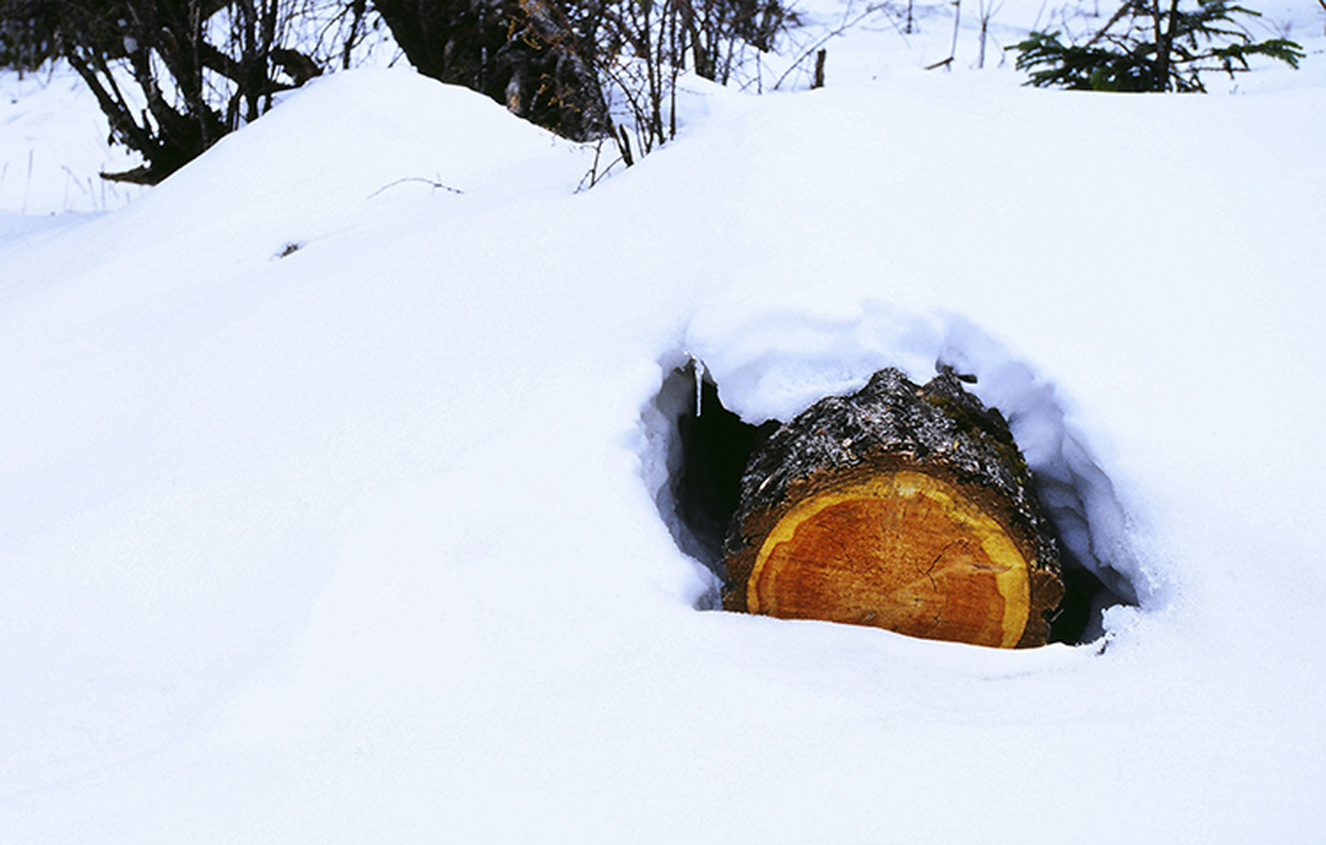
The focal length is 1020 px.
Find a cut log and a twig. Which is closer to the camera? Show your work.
Cut log: at (897, 518), depth ~ 107.8 cm
Twig: at (416, 181), depth ~ 218.2 cm
Depths: 107.8 < 218.2
Answer: cut log
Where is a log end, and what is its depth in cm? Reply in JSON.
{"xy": [899, 564], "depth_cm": 110.3}
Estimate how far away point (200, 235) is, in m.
2.040
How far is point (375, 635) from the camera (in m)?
1.015
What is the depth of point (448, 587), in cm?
105.9
